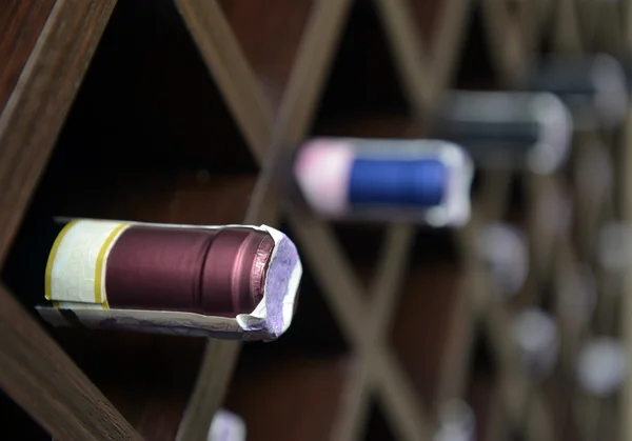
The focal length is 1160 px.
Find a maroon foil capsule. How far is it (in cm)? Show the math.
Location: (188, 269)
Edges: (105, 272), (265, 267)
Apparent size = √((265 − 105)² + (272 − 267)²) = 160 px
True size ≈ 5.7 cm
Distance = focal length × true size ÷ apparent size = 1160 × 5.7 ÷ 160 = 41.3 cm
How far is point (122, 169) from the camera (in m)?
0.563
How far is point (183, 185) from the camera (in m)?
0.550
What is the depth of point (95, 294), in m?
0.428
